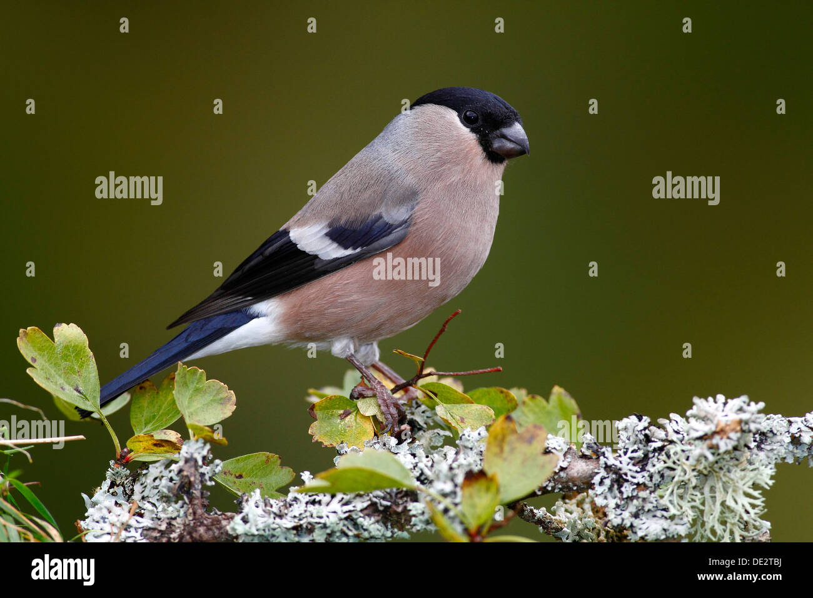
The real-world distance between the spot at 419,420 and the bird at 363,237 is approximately 70 mm.
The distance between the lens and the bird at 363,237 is 289 mm.
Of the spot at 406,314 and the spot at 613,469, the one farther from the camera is the spot at 406,314.
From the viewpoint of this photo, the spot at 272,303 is 291 mm away.
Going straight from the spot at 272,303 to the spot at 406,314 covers 38 mm.
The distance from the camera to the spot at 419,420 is 238 mm.
